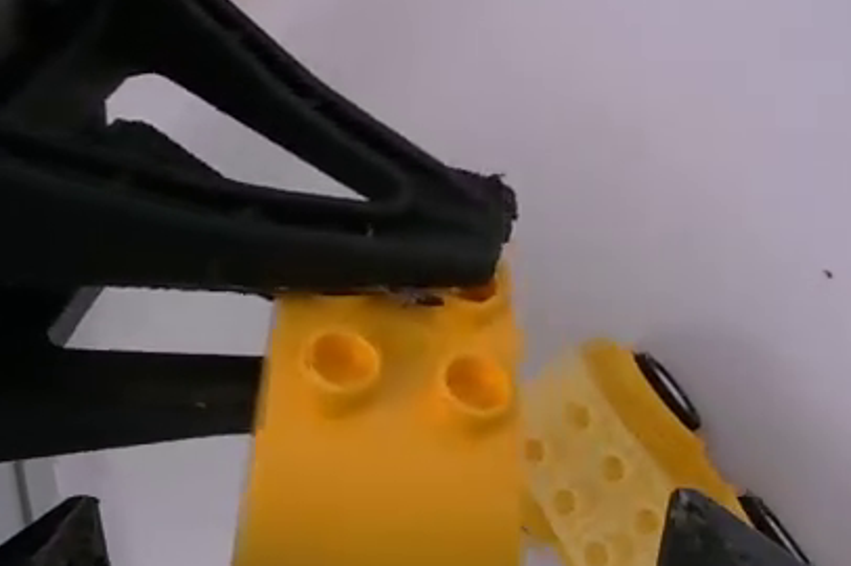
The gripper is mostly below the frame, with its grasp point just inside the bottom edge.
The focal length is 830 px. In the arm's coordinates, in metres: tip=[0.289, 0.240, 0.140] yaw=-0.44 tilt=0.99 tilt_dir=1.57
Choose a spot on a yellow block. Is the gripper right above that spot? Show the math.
Yellow block: at (378, 531)
Spot straight below the gripper: (385, 539)
Error right in the image ~ 0.002 m
Error up in the image ~ 0.001 m
Image right, in the arm's axes = (cos(yaw), sin(yaw)) = (cos(-0.44), sin(-0.44)) = (0.905, -0.426)
Image up, in the arm's axes = (-sin(yaw), cos(yaw)) = (0.426, 0.905)
Move = error right * image right + error up * image up = 0.002 * (0.905, -0.426) + 0.001 * (0.426, 0.905) = (0.002, 0.000) m
Target = tip + move = (0.289, 0.240) + (0.002, 0.000) = (0.291, 0.240) m
Distance to move = sqrt(0.002**2 + 0.000**2) = 0.002 m
Lined up (within 0.02 m)? 0.002 < 0.02, so yes
